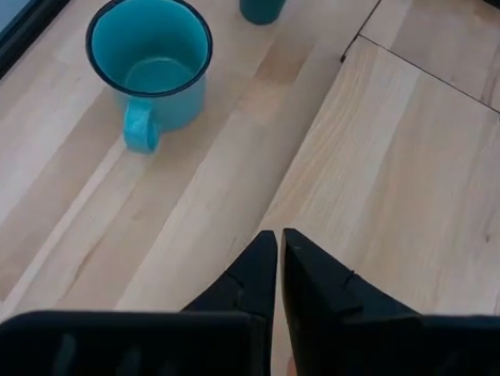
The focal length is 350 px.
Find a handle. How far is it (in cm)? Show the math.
Position in the image: (141, 130)
Edges: (124, 126), (156, 126)
Span in pixels = 156 - 124 = 32 px
Physical span ≈ 3.0 cm
Distance from the camera = focal length * physical span / span in pixels = 350 * 3.0 / 32 = 32.8 cm
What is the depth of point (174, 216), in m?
0.373
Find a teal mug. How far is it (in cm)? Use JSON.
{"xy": [148, 37], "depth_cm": 37.3}
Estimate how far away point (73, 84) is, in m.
0.395
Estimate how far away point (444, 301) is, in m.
0.391
